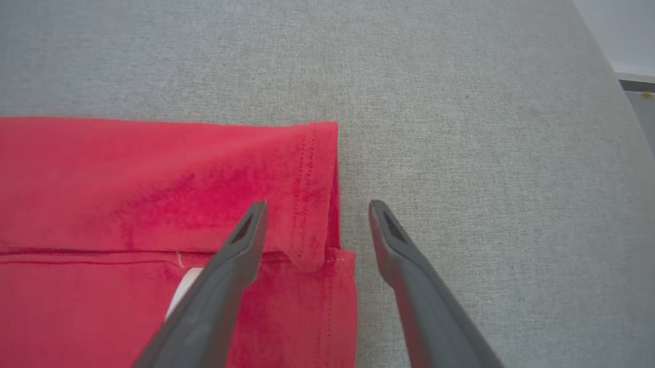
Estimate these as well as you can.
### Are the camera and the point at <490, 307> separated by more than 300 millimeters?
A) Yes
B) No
B

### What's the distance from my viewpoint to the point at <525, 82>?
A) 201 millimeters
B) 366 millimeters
A

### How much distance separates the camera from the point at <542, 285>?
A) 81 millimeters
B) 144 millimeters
B

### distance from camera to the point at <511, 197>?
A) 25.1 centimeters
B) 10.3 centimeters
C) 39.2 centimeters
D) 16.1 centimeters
D

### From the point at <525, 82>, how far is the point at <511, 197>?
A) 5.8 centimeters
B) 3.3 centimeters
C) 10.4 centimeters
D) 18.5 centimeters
C

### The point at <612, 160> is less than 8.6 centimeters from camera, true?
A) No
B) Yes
A

